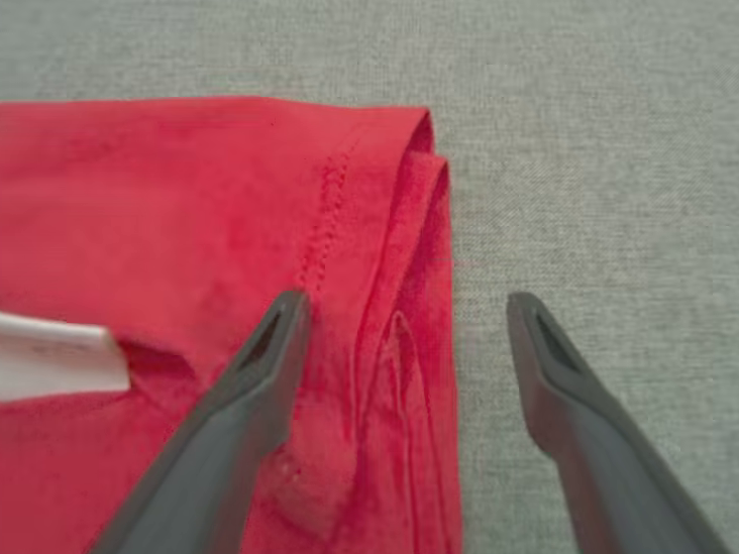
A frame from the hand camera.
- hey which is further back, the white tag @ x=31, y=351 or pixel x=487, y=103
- Pixel x=487, y=103
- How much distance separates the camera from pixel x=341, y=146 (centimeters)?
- 12.3 centimeters
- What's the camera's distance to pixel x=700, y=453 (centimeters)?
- 10.2 centimeters
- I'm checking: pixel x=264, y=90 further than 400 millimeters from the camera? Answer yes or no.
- No
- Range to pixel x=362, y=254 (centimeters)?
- 11.3 centimeters
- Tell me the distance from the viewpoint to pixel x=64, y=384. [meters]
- 0.111 meters
